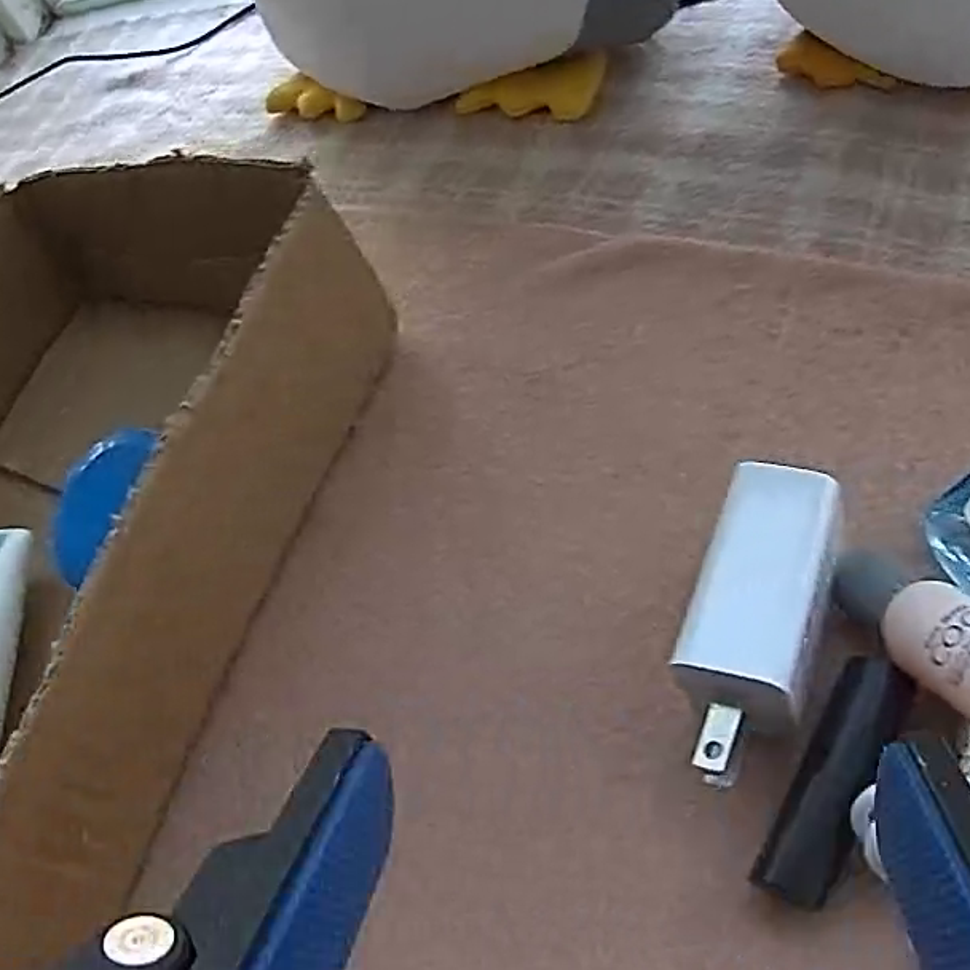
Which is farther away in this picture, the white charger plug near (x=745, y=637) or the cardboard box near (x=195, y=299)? The cardboard box, it's more distant.
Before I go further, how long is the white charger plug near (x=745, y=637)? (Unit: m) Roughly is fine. I'd say 0.06 m.
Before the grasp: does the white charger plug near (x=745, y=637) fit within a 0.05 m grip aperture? Yes
